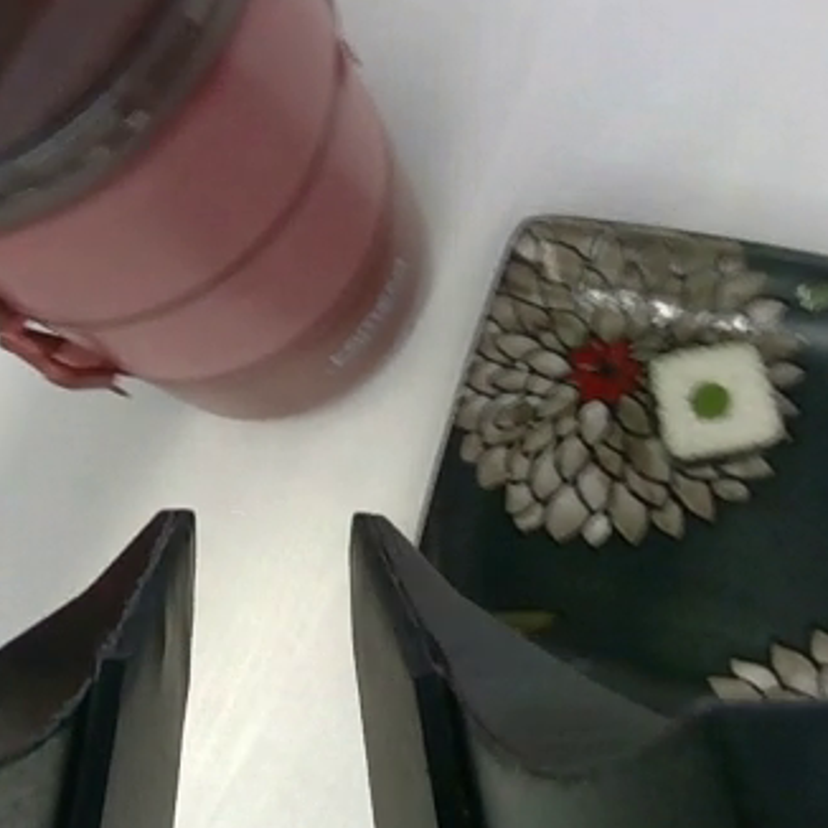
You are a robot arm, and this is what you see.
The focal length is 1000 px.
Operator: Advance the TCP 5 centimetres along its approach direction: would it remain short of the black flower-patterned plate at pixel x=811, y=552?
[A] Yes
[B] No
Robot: [A]
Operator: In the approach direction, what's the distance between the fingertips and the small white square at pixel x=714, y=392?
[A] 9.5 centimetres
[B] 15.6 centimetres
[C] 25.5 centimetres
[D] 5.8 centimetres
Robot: [B]
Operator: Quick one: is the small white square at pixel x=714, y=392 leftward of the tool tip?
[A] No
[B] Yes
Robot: [A]
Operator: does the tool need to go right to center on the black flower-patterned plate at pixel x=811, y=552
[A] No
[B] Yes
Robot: [B]
